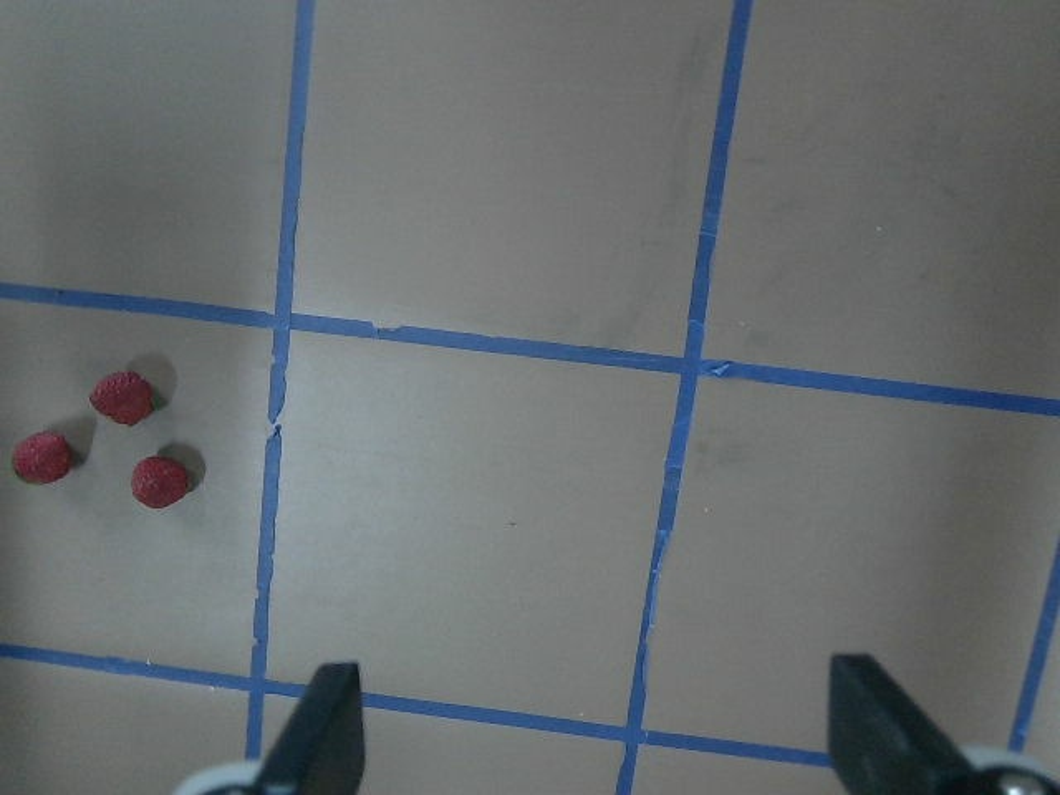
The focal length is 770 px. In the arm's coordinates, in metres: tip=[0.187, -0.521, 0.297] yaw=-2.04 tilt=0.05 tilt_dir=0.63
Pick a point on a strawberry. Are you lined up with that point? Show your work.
Strawberry: at (42, 459)
Spot straight below the gripper: (582, 455)
Gap right in the picture ~ -0.318 m
Gap up in the picture ~ 0.007 m
Picture right, in the arm's axes = (cos(yaw), sin(yaw)) = (cos(-2.04), sin(-2.04)) = (-0.452, -0.892)
Picture up, in the arm's axes = (-sin(yaw), cos(yaw)) = (0.892, -0.452)
Move = gap right * picture right + gap up * picture up = -0.318 * (-0.452, -0.892) + 0.007 * (0.892, -0.452) = (0.150, 0.280) m
Target = tip + move = (0.187, -0.521) + (0.150, 0.280) = (0.337, -0.241) m
Distance to move = sqrt(0.150**2 + 0.280**2) = 0.318 m
Lined up (within 0.02 m)? 0.318 >= 0.02, so no
